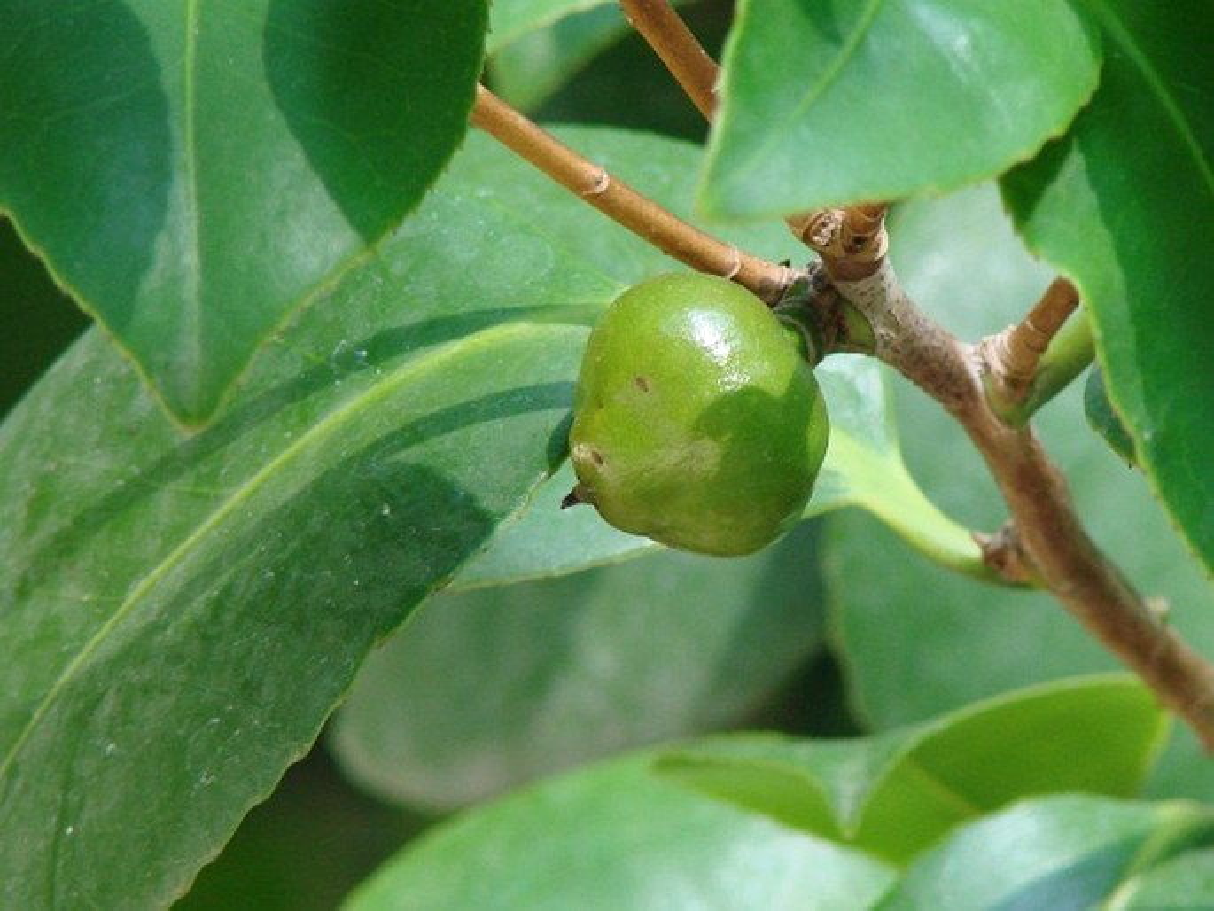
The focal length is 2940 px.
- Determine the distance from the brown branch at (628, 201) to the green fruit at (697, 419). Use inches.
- 1.0 in
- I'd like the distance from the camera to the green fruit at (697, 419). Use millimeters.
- 241 mm
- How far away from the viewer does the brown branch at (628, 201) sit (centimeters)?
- 25.8 cm
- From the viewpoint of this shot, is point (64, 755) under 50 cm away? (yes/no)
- yes
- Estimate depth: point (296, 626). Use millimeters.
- 260 mm
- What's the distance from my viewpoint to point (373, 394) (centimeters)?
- 27.6 cm
